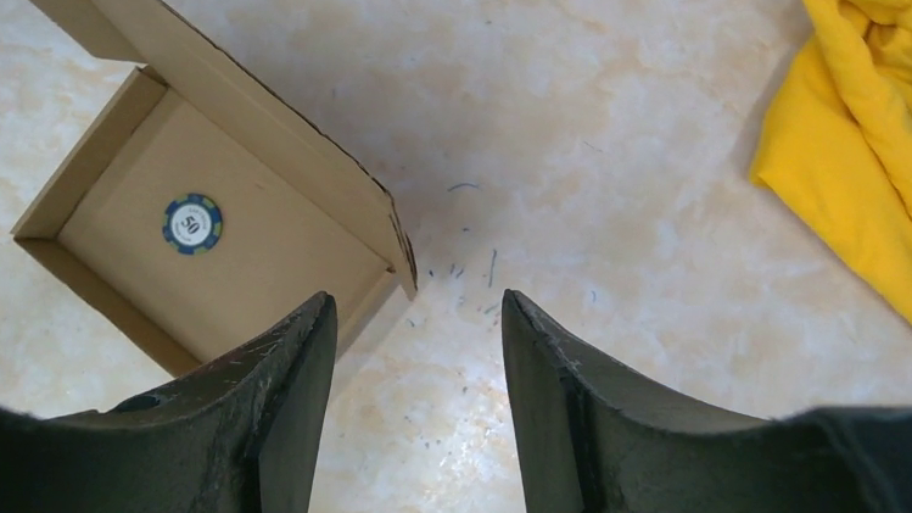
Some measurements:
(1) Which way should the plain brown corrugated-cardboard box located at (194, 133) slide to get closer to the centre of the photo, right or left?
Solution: Right
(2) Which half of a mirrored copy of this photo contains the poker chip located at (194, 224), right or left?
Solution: Right
